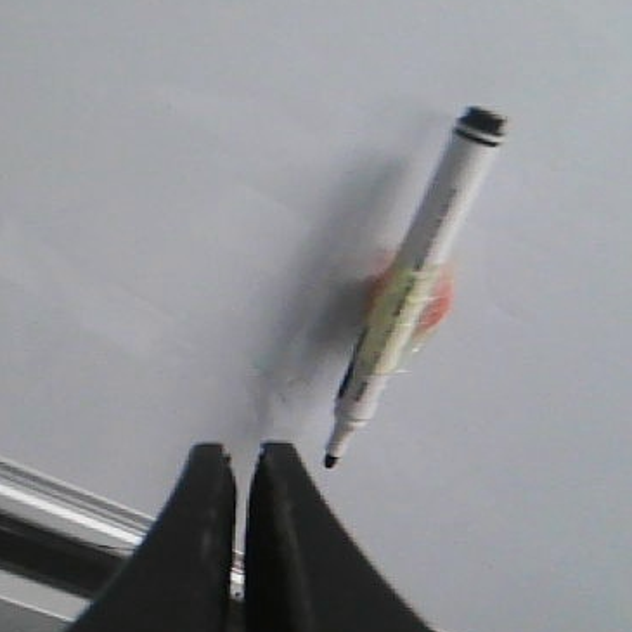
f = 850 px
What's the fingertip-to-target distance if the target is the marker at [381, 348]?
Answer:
approx 17.4 centimeters
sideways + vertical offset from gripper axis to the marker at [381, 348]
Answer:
right: 4.7 centimeters, down: 5.5 centimeters
